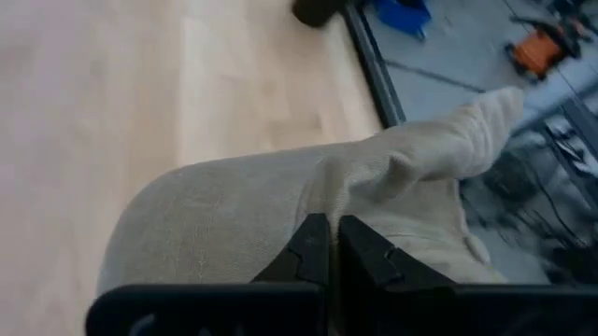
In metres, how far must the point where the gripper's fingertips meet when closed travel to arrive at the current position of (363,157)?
0.039

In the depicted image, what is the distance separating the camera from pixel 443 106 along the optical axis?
2.172 metres

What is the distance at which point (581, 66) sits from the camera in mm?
3318

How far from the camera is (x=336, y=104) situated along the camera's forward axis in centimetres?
45.7

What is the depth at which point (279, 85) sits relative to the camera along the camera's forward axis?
0.426m

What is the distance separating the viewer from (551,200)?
2.101 metres

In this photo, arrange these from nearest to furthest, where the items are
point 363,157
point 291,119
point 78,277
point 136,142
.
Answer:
point 363,157, point 78,277, point 136,142, point 291,119

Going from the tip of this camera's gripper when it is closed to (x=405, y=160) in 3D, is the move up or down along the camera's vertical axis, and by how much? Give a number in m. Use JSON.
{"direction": "up", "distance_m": 0.022}

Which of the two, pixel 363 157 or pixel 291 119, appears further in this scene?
pixel 291 119

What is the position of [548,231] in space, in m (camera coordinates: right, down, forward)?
(1.594, 0.408, 1.932)

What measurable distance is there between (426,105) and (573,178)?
3.320 ft

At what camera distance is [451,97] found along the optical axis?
2.291m

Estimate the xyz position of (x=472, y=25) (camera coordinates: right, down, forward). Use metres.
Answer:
(1.849, -1.539, 3.231)

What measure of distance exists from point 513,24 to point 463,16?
107.0 cm

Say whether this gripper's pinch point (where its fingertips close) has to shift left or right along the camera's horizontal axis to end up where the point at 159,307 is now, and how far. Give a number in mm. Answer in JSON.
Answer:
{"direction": "left", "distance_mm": 27}

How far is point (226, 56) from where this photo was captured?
0.411m

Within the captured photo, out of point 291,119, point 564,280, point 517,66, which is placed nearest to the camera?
point 291,119

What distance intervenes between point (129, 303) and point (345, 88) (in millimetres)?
481

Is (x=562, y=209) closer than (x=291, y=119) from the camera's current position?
No

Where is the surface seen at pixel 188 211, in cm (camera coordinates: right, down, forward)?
(-5.5, 2.1, 14.7)

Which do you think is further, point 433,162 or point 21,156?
point 21,156

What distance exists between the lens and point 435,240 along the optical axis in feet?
0.497

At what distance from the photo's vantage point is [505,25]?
3694 mm

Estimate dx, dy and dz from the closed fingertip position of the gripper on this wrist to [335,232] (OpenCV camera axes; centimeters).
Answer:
(0.0, 0.1, -1.9)

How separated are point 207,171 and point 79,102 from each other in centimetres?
22.7

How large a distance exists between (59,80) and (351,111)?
0.358m

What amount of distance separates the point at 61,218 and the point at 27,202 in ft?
0.092
